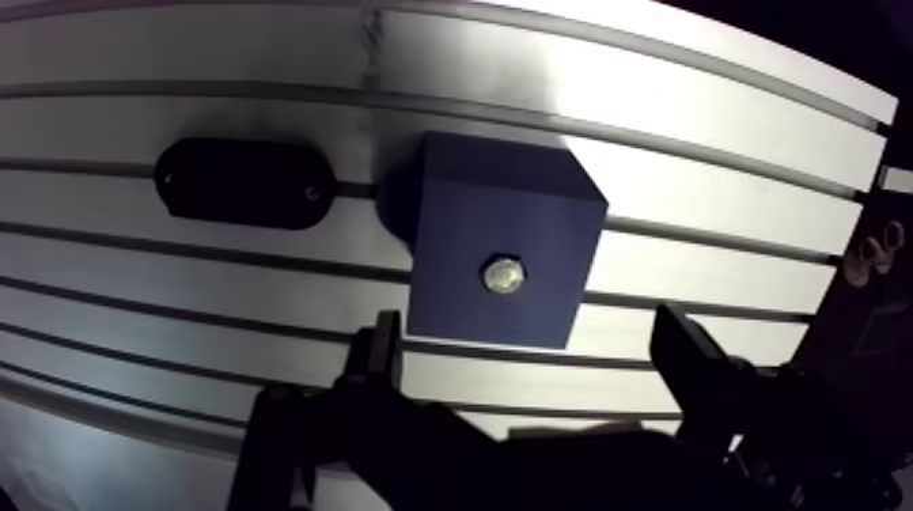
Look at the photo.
Camera-to-blue block range? Reply in plain English. The distance from the camera to the blue block comes out to 20.1 cm.
Please work out how wide the blue block is. Reply in plain English. To grasp the blue block, the gripper must open about 7.3 cm.
